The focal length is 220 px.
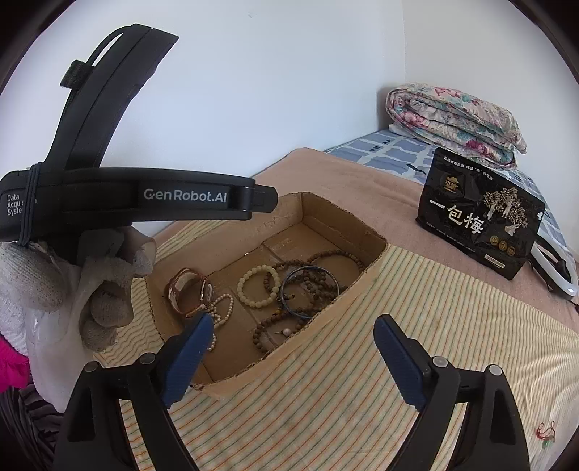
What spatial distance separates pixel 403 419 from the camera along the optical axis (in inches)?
6.00

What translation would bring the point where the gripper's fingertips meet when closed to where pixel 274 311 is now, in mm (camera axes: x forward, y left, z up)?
(127, 20, -33)

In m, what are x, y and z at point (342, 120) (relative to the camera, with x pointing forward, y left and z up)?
(0.726, -0.196, 0.495)

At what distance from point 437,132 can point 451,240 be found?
808 mm

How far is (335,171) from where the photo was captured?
0.527 metres

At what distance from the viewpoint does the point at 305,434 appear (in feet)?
0.515

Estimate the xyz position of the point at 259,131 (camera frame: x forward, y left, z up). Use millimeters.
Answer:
(493, 78, 298)

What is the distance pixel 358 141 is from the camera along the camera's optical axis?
2.643 ft

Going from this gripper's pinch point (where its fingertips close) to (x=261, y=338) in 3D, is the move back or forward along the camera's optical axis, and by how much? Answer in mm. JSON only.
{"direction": "forward", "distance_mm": 101}

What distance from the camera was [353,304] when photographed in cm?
25.9

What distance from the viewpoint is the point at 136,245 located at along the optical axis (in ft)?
0.320

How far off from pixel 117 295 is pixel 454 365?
314 mm

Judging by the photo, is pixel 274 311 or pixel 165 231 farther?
pixel 165 231

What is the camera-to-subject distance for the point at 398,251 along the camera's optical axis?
31.6cm

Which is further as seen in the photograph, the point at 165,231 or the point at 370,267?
the point at 165,231

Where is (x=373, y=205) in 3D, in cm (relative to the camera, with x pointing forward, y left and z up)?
(41.6, -16.5, 9.1)

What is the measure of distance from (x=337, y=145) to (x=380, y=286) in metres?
0.672

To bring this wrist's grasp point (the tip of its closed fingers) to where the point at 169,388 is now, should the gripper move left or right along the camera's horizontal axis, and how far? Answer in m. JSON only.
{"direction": "left", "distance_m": 0.044}

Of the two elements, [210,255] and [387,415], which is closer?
[387,415]

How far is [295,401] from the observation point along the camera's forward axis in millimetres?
183

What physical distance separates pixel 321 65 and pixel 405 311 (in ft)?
2.316

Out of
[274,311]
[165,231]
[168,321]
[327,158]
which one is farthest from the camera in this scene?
[327,158]

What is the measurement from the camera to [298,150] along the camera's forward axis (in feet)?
1.993

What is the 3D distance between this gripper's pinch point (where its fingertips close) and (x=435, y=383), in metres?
0.089

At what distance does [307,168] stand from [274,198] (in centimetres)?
42.1

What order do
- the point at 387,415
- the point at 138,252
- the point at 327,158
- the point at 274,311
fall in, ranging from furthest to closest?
the point at 327,158, the point at 274,311, the point at 387,415, the point at 138,252

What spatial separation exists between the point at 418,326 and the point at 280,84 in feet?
1.962
